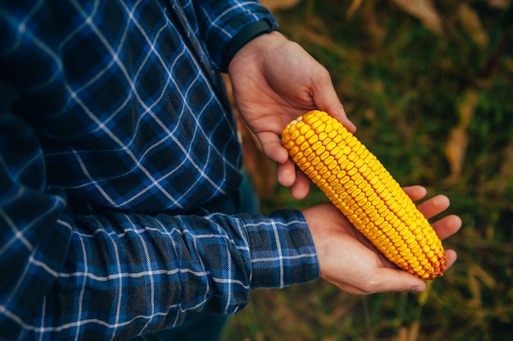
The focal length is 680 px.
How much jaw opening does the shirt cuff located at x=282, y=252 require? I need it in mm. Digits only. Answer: 72
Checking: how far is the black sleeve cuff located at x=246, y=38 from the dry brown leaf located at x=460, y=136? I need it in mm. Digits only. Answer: 559
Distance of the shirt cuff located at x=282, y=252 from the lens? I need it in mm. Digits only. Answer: 723
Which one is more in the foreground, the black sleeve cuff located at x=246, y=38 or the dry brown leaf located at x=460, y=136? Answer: black sleeve cuff
